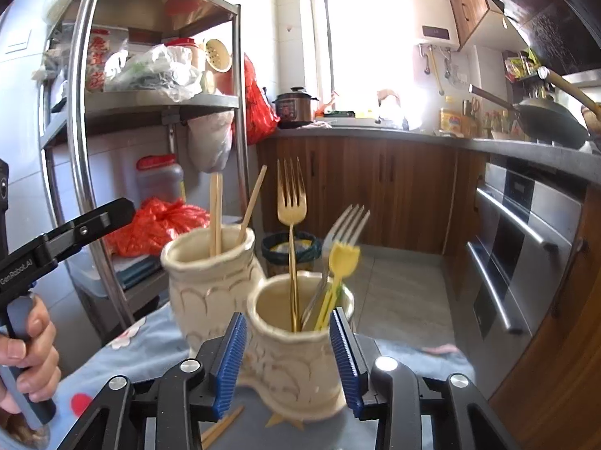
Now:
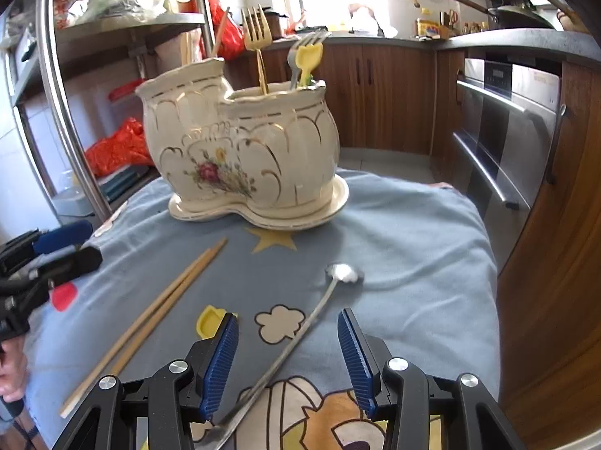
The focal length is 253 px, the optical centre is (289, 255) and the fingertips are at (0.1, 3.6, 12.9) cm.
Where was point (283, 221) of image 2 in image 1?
[296, 412]
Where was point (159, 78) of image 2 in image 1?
[188, 269]
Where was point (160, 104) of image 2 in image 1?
[188, 292]
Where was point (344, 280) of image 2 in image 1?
out of view
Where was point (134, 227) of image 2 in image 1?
[152, 360]
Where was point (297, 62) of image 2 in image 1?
[330, 262]
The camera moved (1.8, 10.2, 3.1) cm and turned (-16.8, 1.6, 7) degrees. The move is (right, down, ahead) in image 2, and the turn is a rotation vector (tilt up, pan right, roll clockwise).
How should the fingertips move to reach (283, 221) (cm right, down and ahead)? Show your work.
Same point in image 1: (296, 412)
Lens distortion: too large to triangulate
Estimated depth ≈ 19.1 cm
Right of the camera = (x − centre x) × depth ÷ focal length = (283 − 289) × 19.1 ÷ 253 = -0.5 cm
Down from the camera = (y − centre y) × depth ÷ focal length = (221 − 255) × 19.1 ÷ 253 = -2.6 cm
Offset = (right, down, depth) − fingertips = (-0.5, -2.6, 19.1) − (0.1, 3.6, 12.9) = (-0.6, -6.2, 6.2) cm
If I closed now, would that point be between the fingertips? no
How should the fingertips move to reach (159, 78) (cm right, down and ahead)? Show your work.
Same point in image 1: (188, 269)
Lens distortion: too large to triangulate
Estimated depth ≈ 13.5 cm
Right of the camera ≈ -9.7 cm
Down from the camera ≈ -13.3 cm
Offset = (right, down, depth) − fingertips = (-9.7, -13.3, 13.5) − (0.1, 3.6, 12.9) = (-9.8, -16.9, 0.6) cm
If I closed now, would that point be between the fingertips? no
